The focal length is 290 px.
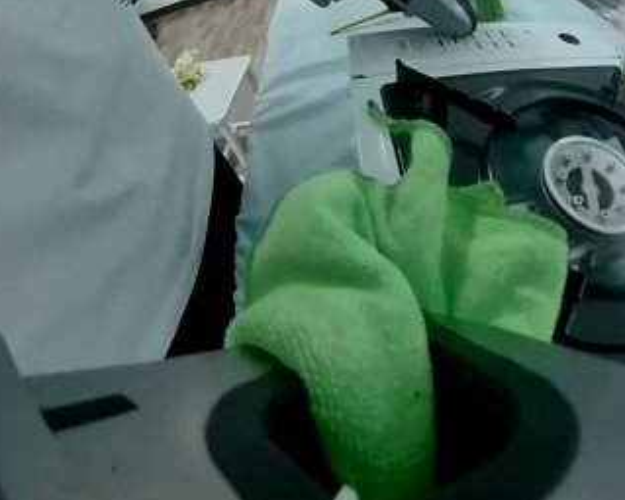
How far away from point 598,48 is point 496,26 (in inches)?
4.10

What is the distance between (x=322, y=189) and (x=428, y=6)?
7.03 inches

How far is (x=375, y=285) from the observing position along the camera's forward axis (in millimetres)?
98

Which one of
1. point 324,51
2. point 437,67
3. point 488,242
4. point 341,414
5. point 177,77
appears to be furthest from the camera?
point 177,77

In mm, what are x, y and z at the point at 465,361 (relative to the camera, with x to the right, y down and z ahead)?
(41, 34, 78)

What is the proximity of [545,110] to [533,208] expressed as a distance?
77mm

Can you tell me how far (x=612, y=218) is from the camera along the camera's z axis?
0.105m

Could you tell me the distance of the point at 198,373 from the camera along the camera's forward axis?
74 mm

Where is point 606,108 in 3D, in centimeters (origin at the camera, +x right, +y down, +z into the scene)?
(19.2, -8.4, 11.7)

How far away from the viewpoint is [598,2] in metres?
0.245

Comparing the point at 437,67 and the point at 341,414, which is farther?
the point at 437,67

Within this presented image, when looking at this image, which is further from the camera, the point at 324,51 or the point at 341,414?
the point at 324,51

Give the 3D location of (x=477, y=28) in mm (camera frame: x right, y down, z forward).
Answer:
(134, -188, 179)

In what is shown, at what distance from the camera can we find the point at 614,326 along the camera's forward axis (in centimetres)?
8.7

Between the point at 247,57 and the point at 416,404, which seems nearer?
the point at 416,404

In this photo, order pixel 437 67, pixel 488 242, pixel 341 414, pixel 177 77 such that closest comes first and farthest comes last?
1. pixel 341 414
2. pixel 488 242
3. pixel 437 67
4. pixel 177 77

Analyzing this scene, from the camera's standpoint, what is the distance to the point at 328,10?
395 millimetres

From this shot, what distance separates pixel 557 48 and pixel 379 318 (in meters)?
0.265

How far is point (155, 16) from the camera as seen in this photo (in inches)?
108.58

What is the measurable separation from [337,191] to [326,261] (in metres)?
0.027

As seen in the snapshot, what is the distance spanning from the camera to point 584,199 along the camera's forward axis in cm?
11.5

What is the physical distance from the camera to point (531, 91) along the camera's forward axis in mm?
143

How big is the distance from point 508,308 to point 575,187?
0.088 metres
